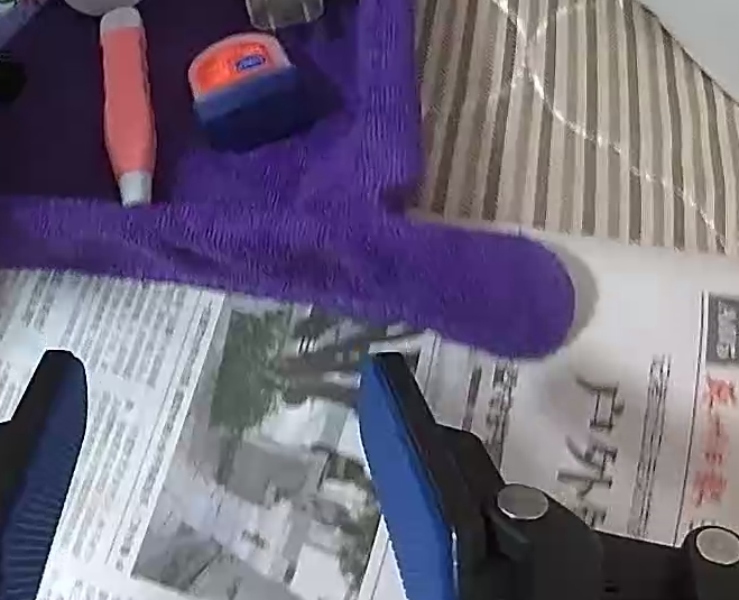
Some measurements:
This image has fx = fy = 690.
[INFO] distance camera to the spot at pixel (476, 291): 17.1 cm
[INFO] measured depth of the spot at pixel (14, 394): 19.2 cm
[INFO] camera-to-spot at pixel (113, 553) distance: 17.4 cm
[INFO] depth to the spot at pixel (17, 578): 7.2 cm
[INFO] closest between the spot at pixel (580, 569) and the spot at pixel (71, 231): The spot at pixel (580, 569)
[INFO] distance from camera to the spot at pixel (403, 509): 9.6 cm
